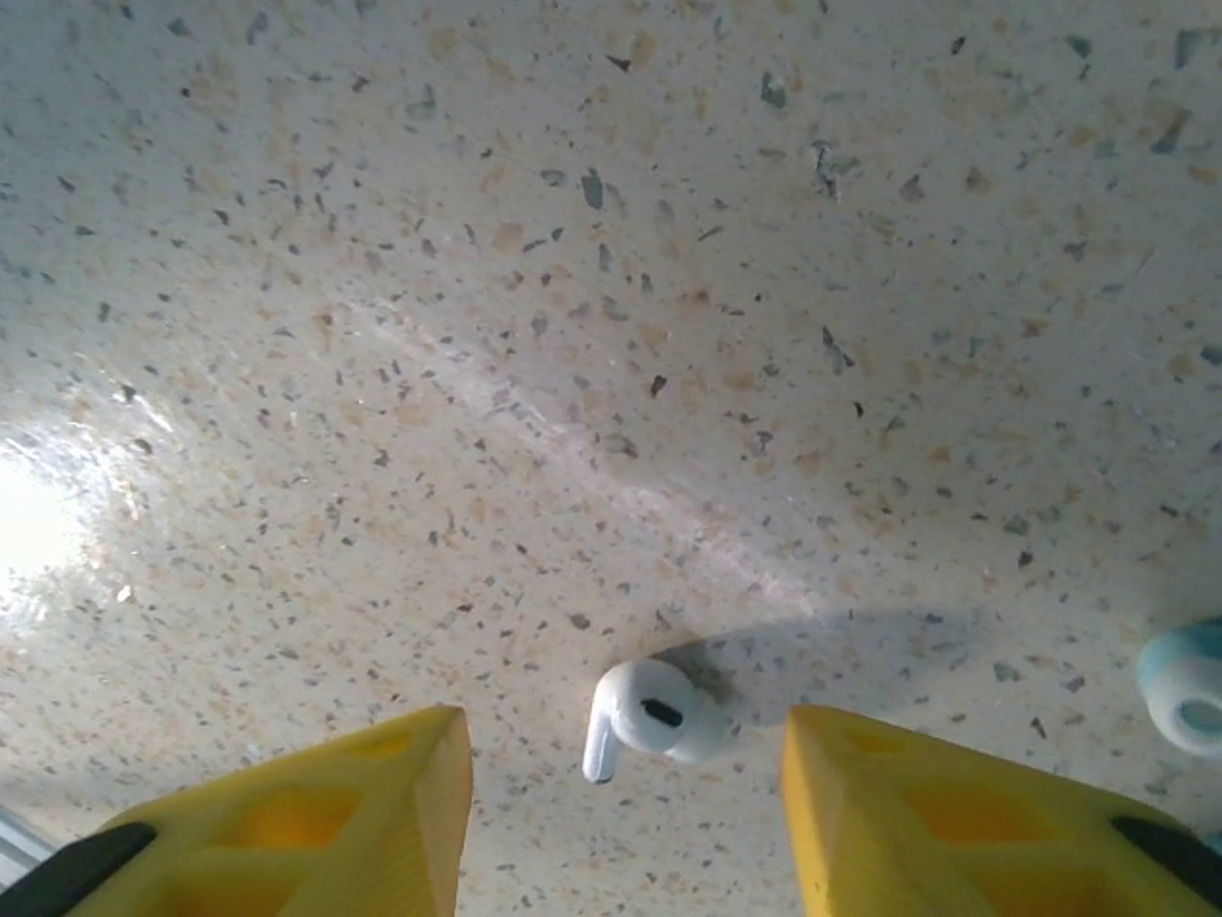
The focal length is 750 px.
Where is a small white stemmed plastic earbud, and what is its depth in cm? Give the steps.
Pixel: (646, 707)
Endpoints: (589, 728), (712, 701)
Size in pixels = sqrt((712 - 589)**2 + (728 - 701)**2) = 126 px
Real size ~ 2.4 cm
Depth = focal length * real size / size in pixels = 750 * 2.4 / 126 = 14.3 cm
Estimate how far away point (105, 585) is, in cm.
17.0
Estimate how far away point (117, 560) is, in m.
0.165
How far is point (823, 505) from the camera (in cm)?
11.4
